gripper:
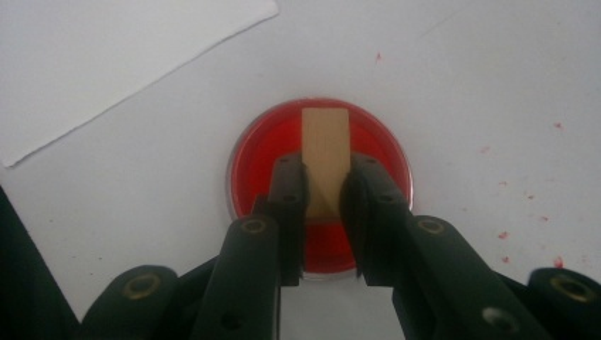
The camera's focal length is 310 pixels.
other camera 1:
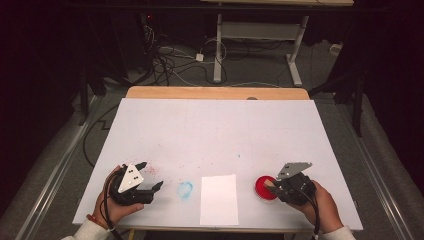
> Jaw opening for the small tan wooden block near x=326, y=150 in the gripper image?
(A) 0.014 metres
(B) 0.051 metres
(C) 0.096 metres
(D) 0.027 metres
A
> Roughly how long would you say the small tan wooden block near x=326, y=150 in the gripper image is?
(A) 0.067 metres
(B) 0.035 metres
B
